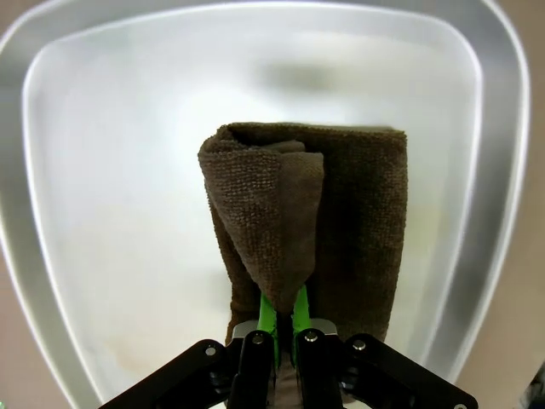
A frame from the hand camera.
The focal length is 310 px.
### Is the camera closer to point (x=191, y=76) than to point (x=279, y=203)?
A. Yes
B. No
B

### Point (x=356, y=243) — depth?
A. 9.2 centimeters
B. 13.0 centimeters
B

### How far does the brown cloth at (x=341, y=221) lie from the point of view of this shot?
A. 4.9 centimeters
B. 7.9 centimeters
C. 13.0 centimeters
C

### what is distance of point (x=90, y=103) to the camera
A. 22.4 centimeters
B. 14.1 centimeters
B

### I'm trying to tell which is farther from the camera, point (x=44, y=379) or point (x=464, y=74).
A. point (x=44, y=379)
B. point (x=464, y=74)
A

